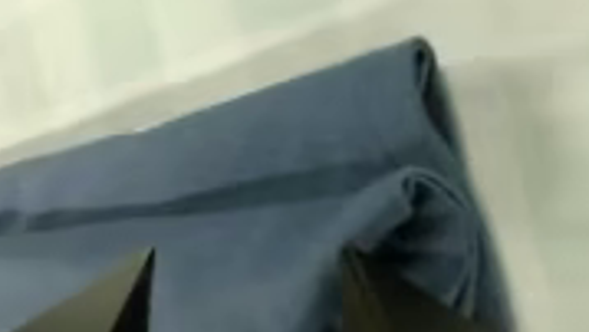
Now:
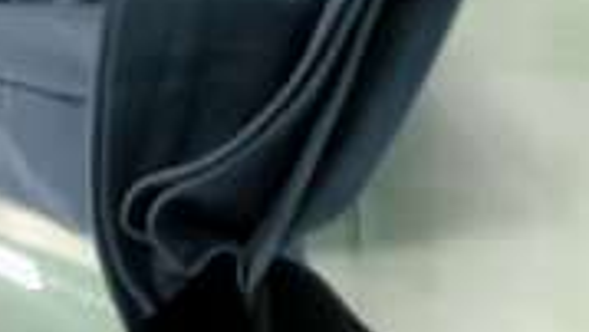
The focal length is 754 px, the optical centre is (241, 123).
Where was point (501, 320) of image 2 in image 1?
out of view
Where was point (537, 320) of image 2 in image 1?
out of view
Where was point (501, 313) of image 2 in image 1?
out of view
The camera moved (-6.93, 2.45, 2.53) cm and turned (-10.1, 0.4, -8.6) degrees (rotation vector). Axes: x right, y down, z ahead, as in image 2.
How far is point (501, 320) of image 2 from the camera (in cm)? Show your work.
In image 1: out of view, so can't triangulate
Depth ≈ 24.7 cm
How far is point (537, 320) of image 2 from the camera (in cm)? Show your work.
In image 1: out of view, so can't triangulate
Depth ≈ 23.7 cm
